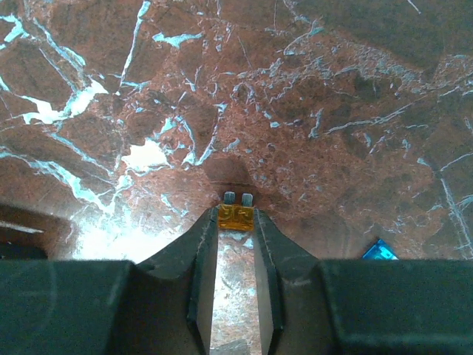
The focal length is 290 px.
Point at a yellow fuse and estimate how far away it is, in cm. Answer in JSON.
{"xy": [233, 216], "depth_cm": 14.7}
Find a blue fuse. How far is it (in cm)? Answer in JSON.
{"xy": [380, 251], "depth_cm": 15.6}
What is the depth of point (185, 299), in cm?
6.0
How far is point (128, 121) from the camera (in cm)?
13.9
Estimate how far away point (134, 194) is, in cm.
14.8
